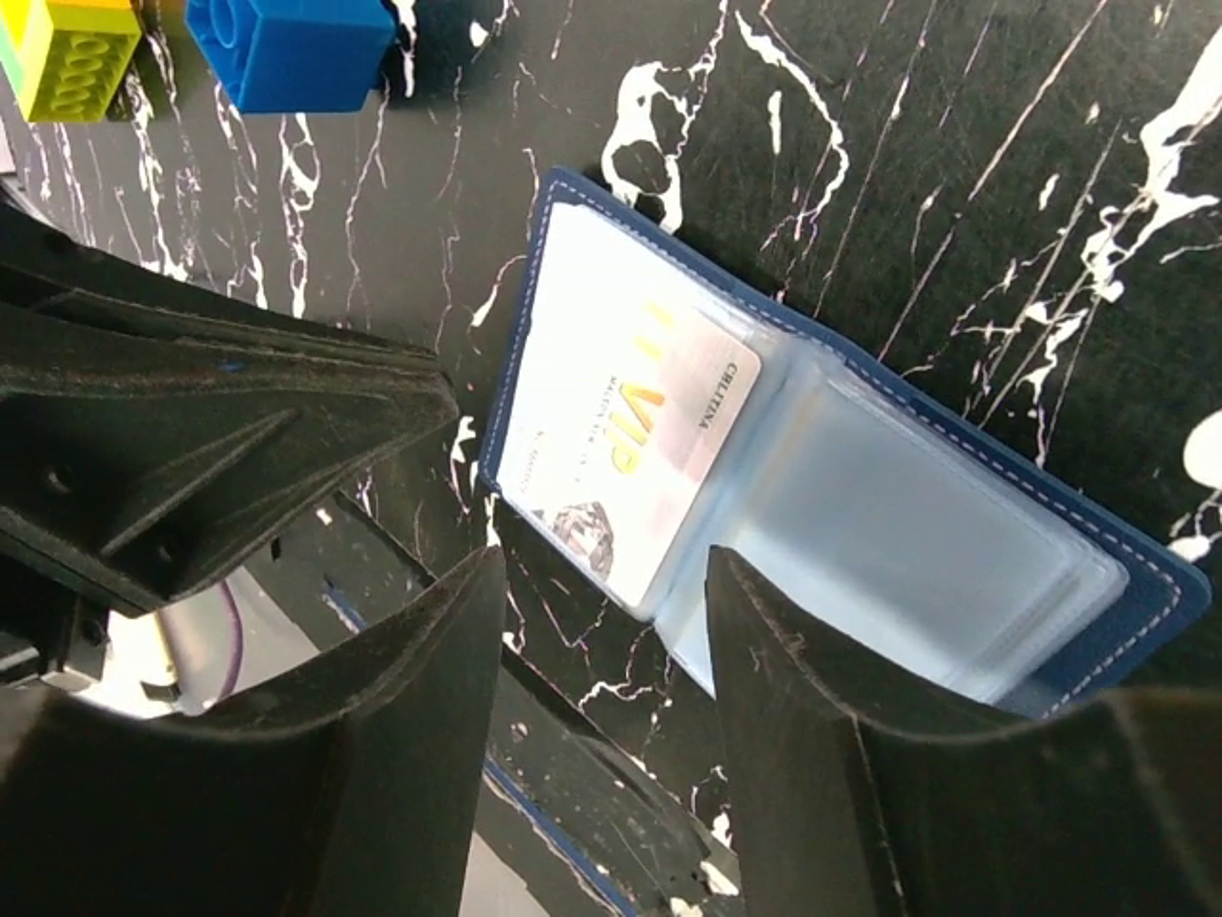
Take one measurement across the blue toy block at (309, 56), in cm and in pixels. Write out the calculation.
Actual span ~ 4.7 cm
Opposite edges: (205, 56), (382, 56)
Apparent span = 382 - 205 = 177 px
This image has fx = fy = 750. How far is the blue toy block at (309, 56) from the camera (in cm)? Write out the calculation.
Distance = focal length * actual span / apparent span = 750 * 4.7 / 177 = 19.9 cm
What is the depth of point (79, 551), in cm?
14.6
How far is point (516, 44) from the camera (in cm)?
18.4
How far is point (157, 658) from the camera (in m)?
0.72
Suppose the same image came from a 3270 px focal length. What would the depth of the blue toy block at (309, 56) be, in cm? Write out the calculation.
Distance = focal length * actual span / apparent span = 3270 * 4.7 / 177 = 86.8 cm
